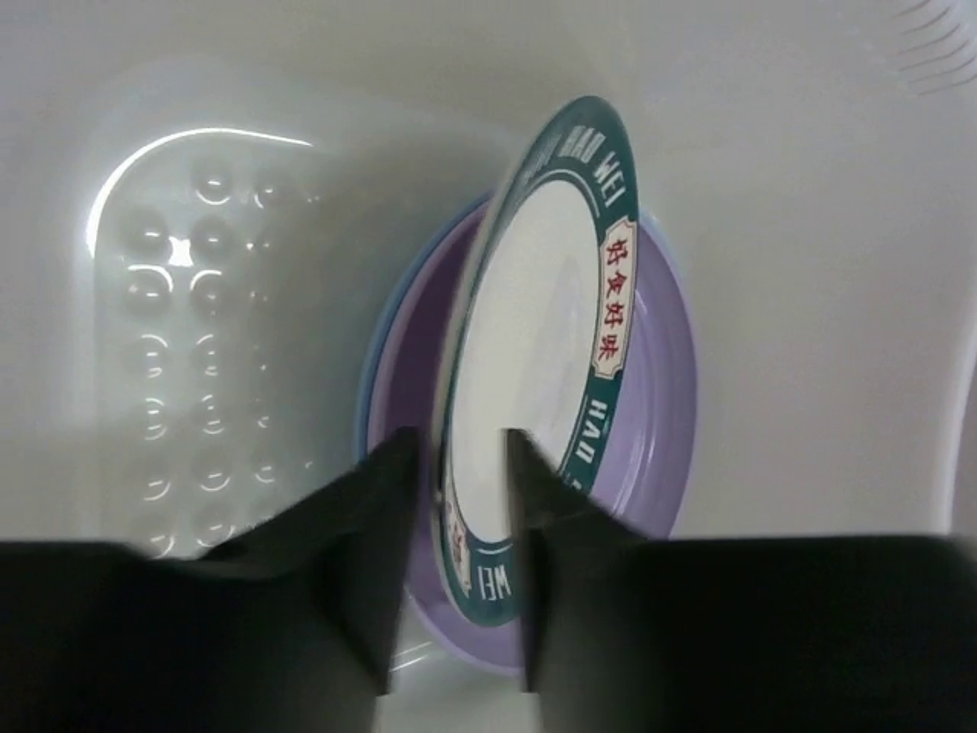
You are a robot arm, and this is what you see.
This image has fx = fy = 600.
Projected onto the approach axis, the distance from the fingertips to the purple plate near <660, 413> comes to 8.5 centimetres.
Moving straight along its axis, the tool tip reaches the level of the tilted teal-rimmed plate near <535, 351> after 3.2 centimetres.
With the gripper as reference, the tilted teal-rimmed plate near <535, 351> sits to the right.
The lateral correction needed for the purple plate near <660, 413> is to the right.
